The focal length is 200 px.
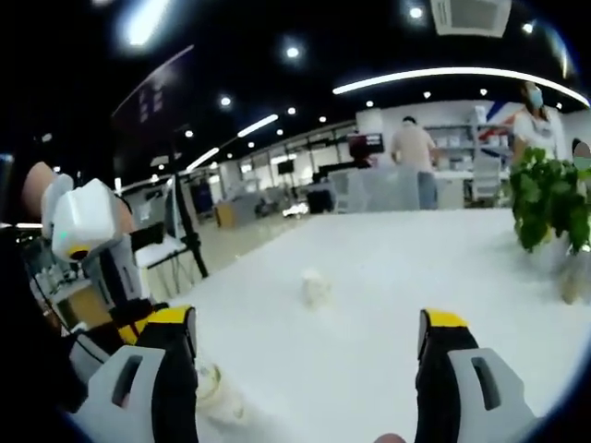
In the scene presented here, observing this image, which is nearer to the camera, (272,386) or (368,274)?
(272,386)

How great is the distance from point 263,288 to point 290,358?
274mm

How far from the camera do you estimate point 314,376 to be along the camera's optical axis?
0.235 meters

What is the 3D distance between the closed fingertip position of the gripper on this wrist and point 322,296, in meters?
0.283

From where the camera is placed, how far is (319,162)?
5.962 m

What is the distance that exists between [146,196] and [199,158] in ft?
7.103

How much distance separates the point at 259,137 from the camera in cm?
565.8

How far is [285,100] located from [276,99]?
0.231 meters

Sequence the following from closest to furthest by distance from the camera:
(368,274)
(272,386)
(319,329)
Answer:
(272,386), (319,329), (368,274)

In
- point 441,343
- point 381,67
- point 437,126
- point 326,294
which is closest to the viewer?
point 441,343

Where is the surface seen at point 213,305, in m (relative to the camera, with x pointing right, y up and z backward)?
(-0.258, -0.226, -0.476)

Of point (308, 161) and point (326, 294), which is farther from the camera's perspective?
point (308, 161)

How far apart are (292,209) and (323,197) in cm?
130.7

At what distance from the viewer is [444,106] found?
10.703ft

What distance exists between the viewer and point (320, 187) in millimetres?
4606

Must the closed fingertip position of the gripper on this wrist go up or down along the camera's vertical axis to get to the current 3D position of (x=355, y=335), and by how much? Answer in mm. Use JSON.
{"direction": "down", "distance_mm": 144}

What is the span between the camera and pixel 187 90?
428 millimetres

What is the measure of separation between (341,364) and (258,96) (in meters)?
4.234

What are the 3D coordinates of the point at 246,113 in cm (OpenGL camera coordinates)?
(-138.1, 257.6, -388.6)

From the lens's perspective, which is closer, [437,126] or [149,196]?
[437,126]

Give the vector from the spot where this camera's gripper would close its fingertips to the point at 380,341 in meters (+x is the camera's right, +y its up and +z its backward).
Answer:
(0.117, -0.143, -0.146)

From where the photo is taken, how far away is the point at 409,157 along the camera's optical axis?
193.3 centimetres

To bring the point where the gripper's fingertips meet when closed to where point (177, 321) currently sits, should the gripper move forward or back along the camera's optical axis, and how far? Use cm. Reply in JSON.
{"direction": "back", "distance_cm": 5.5}

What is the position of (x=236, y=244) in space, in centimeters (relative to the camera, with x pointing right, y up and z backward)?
(-144.0, -40.8, -392.9)

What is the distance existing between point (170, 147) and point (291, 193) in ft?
17.562

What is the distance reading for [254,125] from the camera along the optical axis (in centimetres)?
440.5

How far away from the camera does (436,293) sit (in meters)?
0.339
